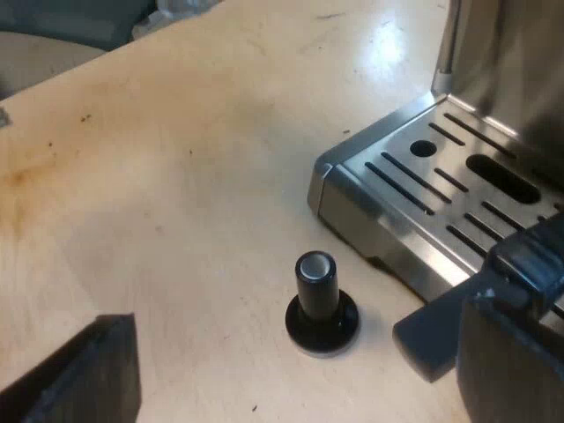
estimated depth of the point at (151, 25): 121.7 cm.
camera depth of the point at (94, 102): 57.4 cm.
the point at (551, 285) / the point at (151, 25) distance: 119.7 cm.
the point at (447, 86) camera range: 38.8 cm.
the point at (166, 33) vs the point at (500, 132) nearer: The point at (500, 132).
